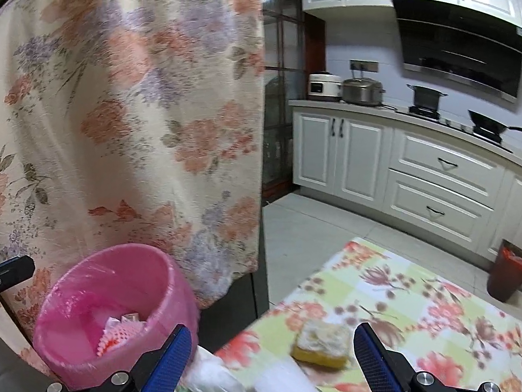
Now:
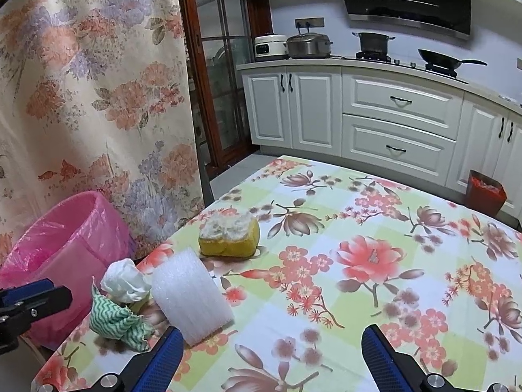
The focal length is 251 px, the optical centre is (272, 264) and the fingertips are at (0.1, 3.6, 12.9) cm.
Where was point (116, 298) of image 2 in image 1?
out of view
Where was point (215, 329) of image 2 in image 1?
out of view
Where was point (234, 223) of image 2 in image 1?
[334, 337]
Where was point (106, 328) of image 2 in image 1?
out of view
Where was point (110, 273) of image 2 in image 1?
[204, 378]
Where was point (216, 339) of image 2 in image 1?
out of view
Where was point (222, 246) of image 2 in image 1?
[319, 358]
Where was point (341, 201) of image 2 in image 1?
[417, 309]
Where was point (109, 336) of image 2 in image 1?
out of view
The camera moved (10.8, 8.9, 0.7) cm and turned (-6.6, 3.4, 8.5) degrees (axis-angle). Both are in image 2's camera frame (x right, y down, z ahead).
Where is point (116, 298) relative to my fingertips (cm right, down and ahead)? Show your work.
In image 1: out of view, so can't triangulate
Estimated depth ≈ 24.0 cm
Right of the camera ≈ -17.6 cm
Down from the camera ≈ 3.8 cm
Offset = (right, down, depth) - fingertips = (-17.6, 3.8, 24.0) - (0.1, 3.6, 12.9) = (-17.7, 0.2, 11.1) cm
Between the fingers? no
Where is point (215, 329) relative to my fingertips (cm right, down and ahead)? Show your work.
In image 1: out of view, so can't triangulate
Estimated depth ≈ 21.9 cm
Right of the camera ≈ -5.3 cm
Down from the camera ≈ 6.0 cm
Offset = (right, down, depth) - fingertips = (-5.3, 6.0, 21.9) - (0.1, 3.6, 12.9) = (-5.4, 2.4, 9.0) cm
Between the fingers? no
